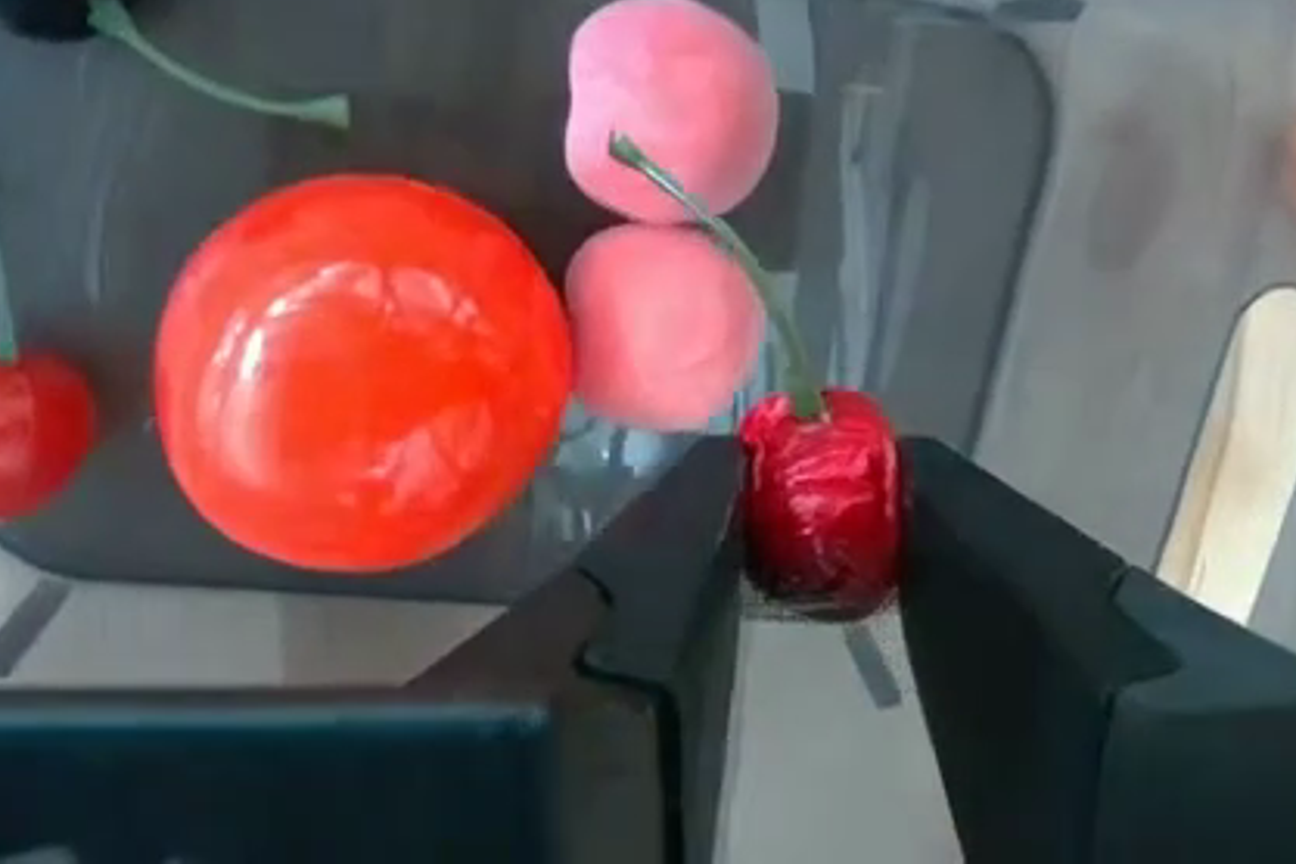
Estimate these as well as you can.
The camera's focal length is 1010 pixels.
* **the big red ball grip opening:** 5.1 cm.
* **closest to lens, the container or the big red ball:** The big red ball.
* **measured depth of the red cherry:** 9.4 cm.
